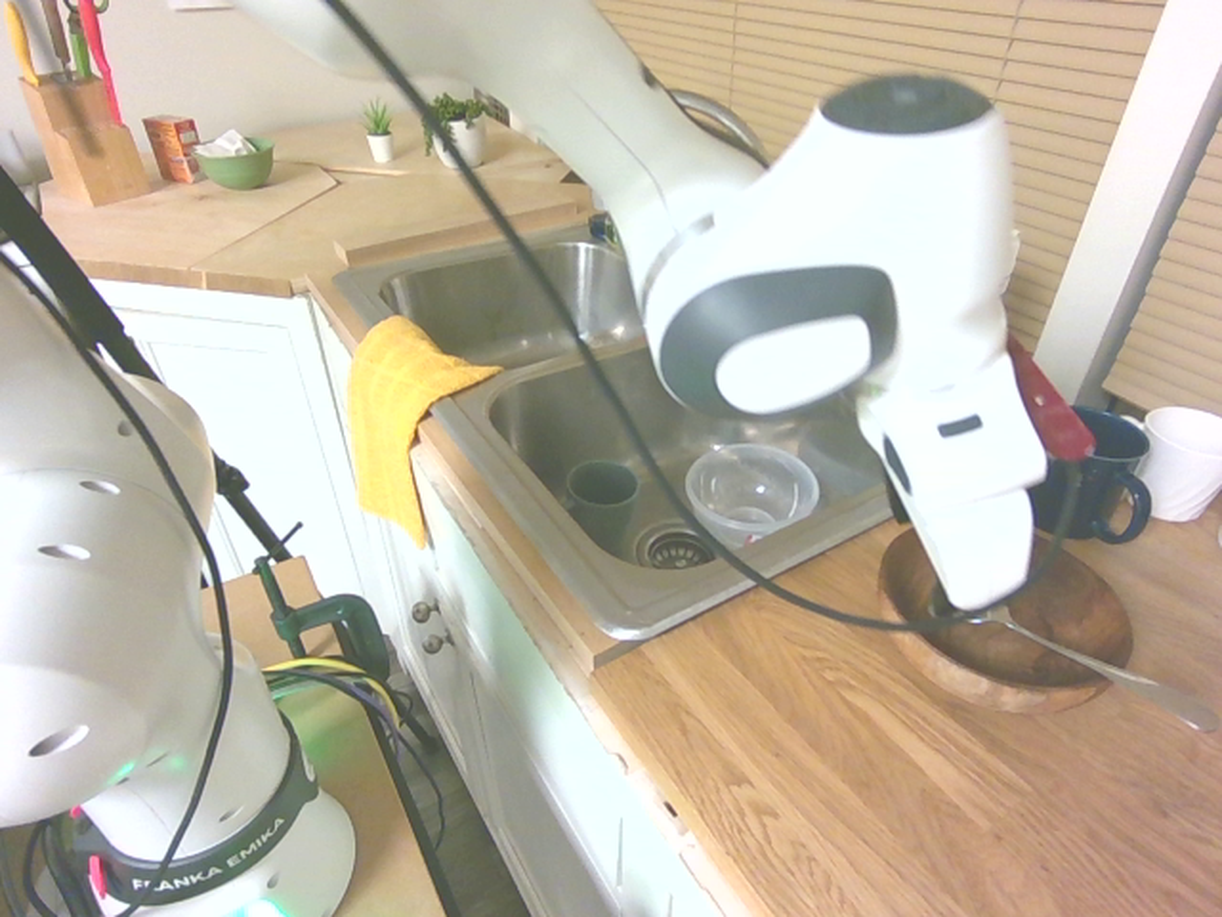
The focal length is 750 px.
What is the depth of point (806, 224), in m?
0.314
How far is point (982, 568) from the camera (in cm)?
38.6
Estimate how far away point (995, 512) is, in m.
0.370
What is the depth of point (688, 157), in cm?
39.1
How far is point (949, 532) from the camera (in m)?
0.375
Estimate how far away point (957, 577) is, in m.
0.390
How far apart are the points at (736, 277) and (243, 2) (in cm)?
19.7
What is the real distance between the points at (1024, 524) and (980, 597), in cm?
5.2
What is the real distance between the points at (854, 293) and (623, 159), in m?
0.149
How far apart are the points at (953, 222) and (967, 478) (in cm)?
12.0
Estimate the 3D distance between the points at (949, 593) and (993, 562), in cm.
2.9
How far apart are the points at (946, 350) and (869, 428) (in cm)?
6.0
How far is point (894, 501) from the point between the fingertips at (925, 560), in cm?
4.7
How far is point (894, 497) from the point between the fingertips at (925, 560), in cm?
5.0
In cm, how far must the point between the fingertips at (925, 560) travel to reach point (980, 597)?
14.7
